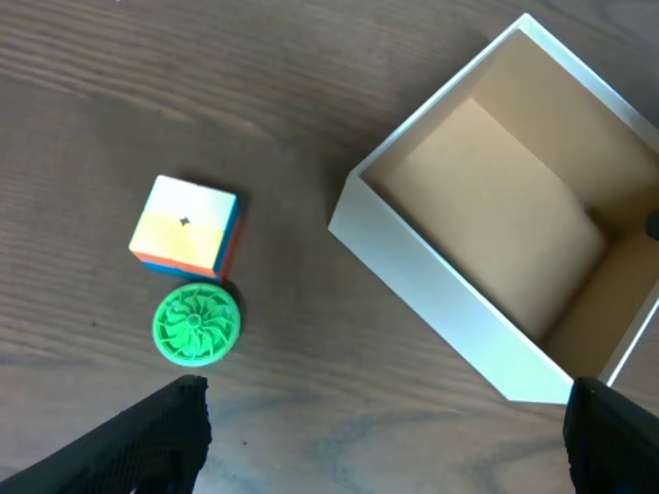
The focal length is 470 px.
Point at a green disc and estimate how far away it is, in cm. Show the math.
Position in the image: (196, 319)
Edge pixels: (153, 325), (239, 325)
Size in the image = 239 - 153 = 86 px
Real size ≈ 5.1 cm
Distance from the camera = focal length · real size / size in the image = 470 · 5.1 / 86 = 27.9 cm
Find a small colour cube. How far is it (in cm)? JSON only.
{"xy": [183, 236], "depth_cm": 27.8}
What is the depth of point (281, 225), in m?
0.346
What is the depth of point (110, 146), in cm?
33.5
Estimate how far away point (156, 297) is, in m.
0.311
